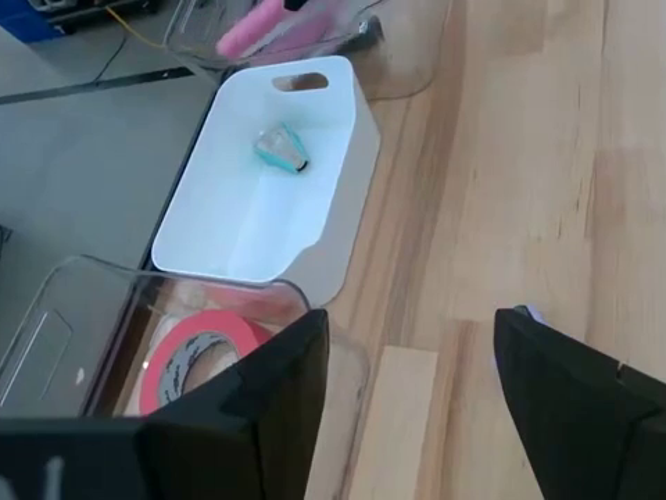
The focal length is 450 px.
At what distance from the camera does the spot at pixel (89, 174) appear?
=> Approximately 231.6 cm
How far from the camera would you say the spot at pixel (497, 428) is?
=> Approximately 27.3 cm
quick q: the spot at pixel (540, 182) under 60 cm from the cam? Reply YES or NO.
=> YES
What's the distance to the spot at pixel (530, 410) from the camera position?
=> Approximately 8.3 cm
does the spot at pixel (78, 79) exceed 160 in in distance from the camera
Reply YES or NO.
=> NO
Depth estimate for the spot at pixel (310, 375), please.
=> Approximately 8.5 cm
